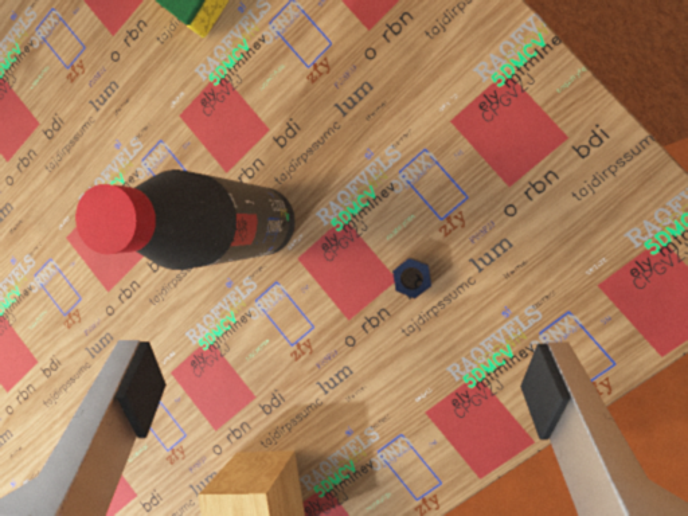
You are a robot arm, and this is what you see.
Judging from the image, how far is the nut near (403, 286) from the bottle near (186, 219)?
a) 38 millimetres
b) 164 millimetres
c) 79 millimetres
b) 164 millimetres
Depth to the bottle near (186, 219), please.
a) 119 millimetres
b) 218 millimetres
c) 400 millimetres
b) 218 millimetres
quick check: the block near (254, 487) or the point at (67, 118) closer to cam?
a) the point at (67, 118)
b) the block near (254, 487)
b) the block near (254, 487)
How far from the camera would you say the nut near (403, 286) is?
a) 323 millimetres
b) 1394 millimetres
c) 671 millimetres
a) 323 millimetres
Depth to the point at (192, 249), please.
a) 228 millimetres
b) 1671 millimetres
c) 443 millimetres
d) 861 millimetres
a) 228 millimetres
